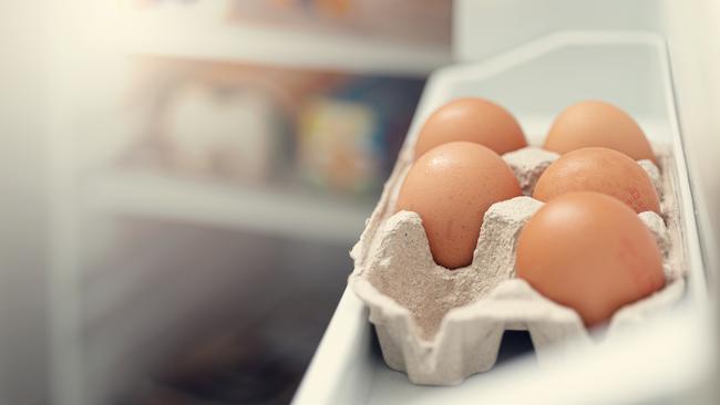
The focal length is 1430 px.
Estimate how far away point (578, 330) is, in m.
0.421
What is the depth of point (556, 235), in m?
0.433
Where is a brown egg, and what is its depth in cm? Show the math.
Location: (589, 255)
Edges: (521, 234), (664, 278)
Apparent size = sqrt((664 - 521)^2 + (278 - 234)^2) = 150 px
Real size: about 4.5 cm
Depth = focal length * real size / apparent size = 1430 * 4.5 / 150 = 42.9 cm
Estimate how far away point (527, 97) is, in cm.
65.4
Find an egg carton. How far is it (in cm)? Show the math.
Location: (489, 288)
Edges: (362, 298), (681, 251)
Apparent size = sqrt((681 - 362)^2 + (298 - 251)^2) = 322 px
Real size: about 10.3 cm
Depth = focal length * real size / apparent size = 1430 * 10.3 / 322 = 45.7 cm
